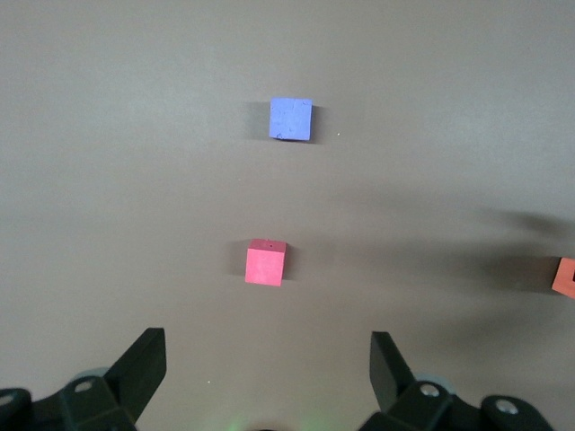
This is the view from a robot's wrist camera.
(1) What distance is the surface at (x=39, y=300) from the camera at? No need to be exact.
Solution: Roughly 26 inches.
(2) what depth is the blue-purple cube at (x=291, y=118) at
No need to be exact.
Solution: I'd say 20 inches.
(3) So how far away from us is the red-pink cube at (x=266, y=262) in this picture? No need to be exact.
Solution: Around 22 inches.
